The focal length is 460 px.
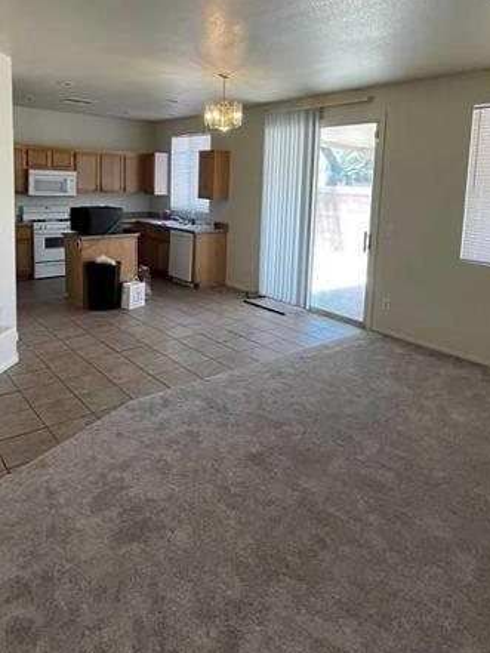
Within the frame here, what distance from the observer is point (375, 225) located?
16.2 ft

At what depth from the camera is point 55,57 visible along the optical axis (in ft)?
11.7

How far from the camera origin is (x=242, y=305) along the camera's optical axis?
6.03 metres

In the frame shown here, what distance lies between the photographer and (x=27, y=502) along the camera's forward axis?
2.42m

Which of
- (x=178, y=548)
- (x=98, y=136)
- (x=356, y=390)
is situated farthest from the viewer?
(x=98, y=136)

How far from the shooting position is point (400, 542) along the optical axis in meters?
2.36

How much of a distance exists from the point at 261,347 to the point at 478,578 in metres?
2.70

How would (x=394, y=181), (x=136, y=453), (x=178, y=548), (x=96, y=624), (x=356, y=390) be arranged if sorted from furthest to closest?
(x=394, y=181) > (x=356, y=390) > (x=136, y=453) > (x=178, y=548) > (x=96, y=624)

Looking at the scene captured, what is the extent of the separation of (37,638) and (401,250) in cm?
419

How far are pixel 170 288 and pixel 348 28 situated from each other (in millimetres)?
4615

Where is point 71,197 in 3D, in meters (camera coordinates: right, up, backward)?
(-2.85, 2.14, -7.23)

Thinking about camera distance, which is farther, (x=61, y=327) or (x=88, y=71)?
(x=61, y=327)

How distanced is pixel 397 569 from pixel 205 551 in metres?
0.81

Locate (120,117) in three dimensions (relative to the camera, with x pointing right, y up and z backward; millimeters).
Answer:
(-2185, 3667, -7492)

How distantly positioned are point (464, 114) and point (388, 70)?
805mm

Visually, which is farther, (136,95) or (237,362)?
(136,95)

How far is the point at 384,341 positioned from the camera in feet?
16.2

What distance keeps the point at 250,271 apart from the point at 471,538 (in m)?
4.63

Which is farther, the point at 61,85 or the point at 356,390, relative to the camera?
the point at 61,85

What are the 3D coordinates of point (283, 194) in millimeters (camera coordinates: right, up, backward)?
(495, 1738, -5829)

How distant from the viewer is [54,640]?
70.8 inches

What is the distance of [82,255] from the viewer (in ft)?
17.9

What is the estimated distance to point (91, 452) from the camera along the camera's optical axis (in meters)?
2.84
